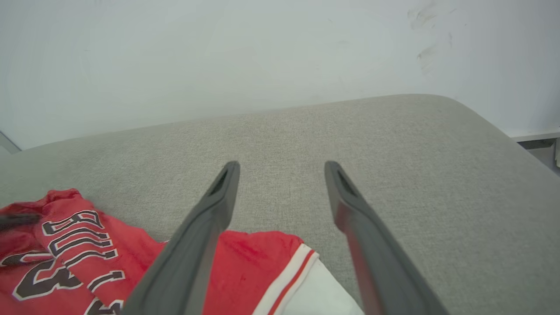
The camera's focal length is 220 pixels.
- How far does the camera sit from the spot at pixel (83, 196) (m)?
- around 0.299 m
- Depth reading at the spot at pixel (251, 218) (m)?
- around 0.228 m
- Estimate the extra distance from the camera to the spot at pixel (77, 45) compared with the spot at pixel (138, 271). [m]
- around 0.335 m
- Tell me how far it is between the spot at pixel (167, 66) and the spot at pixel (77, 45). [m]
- around 0.234 m
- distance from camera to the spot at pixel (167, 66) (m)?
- around 0.549 m
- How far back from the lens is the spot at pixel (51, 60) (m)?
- around 0.543 m
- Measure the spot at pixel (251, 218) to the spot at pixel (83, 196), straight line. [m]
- around 0.265 m
